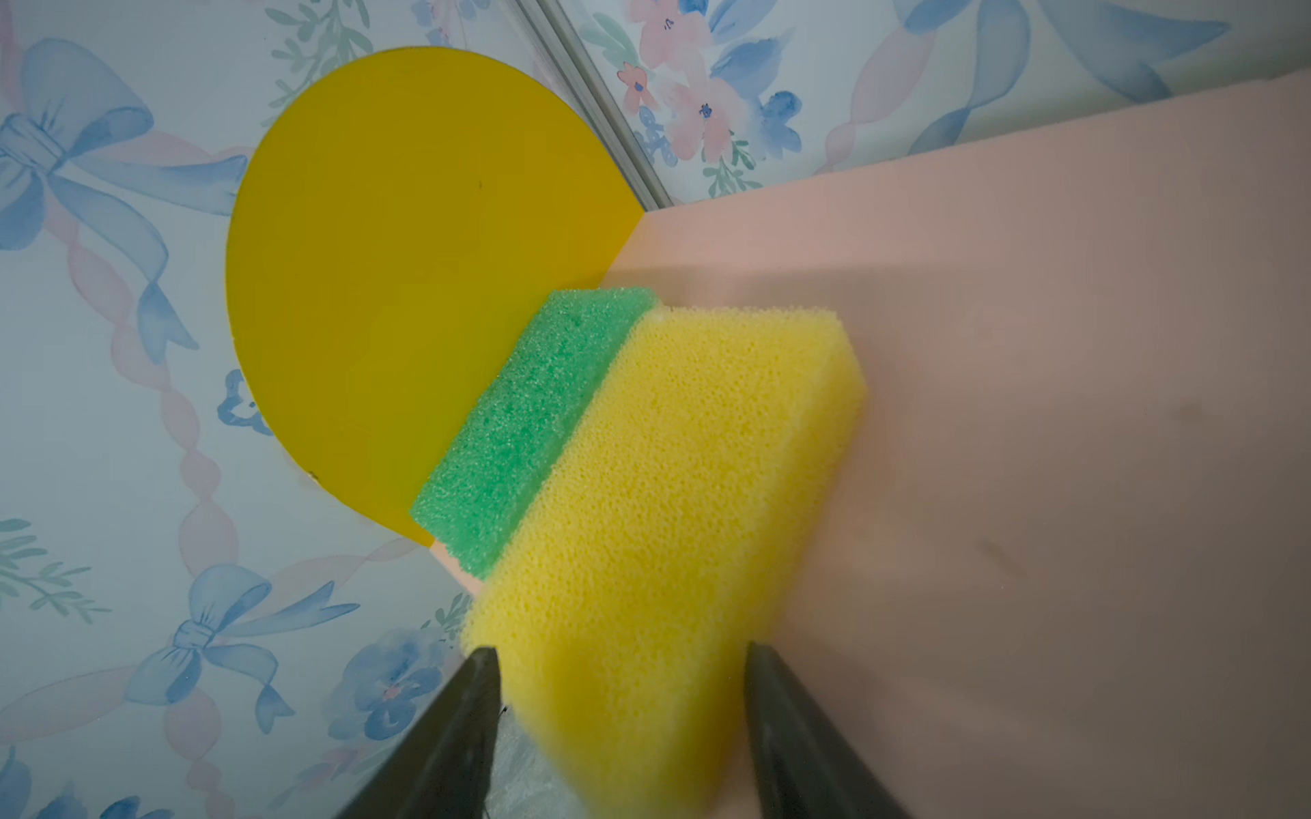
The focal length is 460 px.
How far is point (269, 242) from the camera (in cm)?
15.4
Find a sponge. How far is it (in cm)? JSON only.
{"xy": [635, 587], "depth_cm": 10.4}
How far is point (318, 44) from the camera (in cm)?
40.5
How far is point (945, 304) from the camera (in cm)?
12.3
